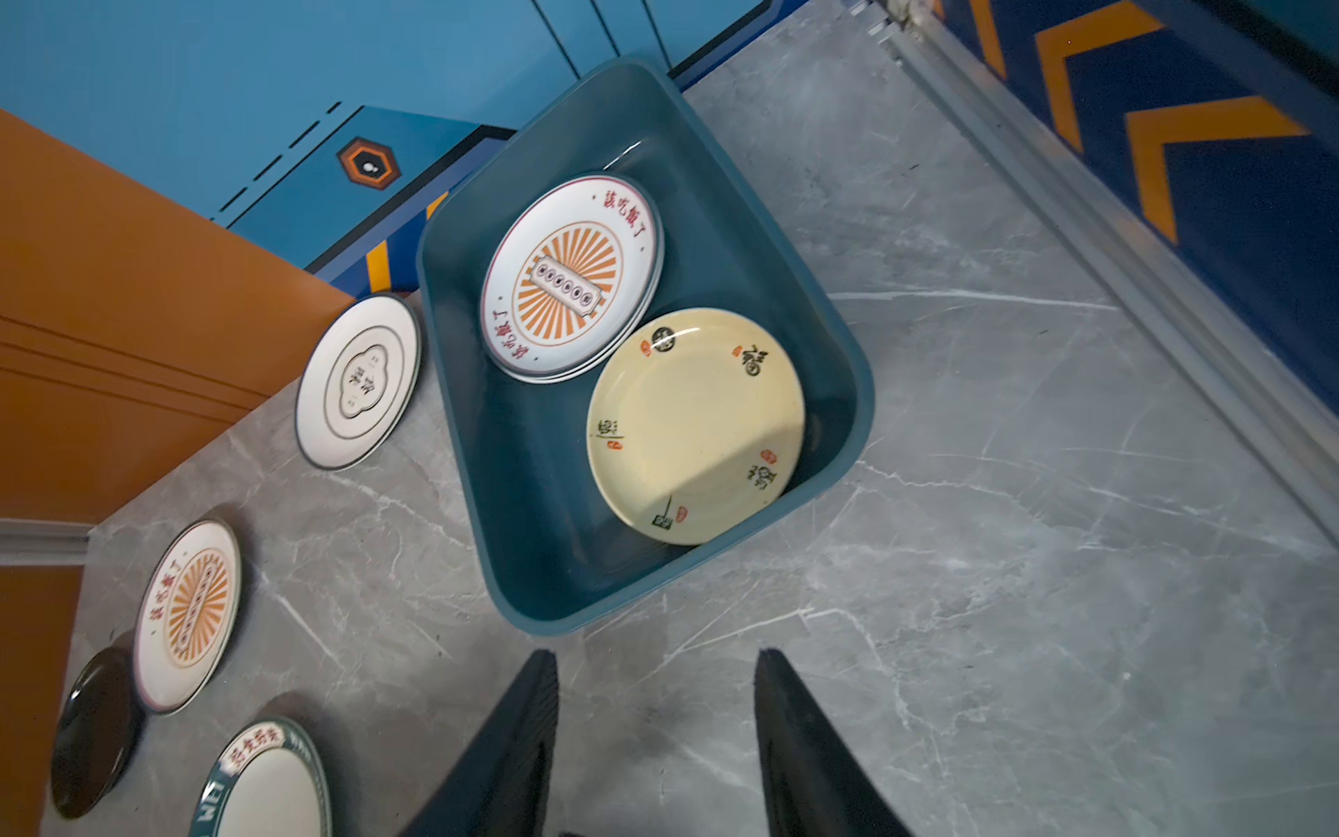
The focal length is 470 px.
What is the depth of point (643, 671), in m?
0.31
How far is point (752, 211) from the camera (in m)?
0.28
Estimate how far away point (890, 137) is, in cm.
33.5
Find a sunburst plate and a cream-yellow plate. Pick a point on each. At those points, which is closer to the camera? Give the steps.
Sunburst plate: pixel (572, 276), depth ≈ 40.1 cm
Cream-yellow plate: pixel (696, 428), depth ≈ 32.9 cm
Compare the depths: 32.9 < 40.1
Closer: cream-yellow plate
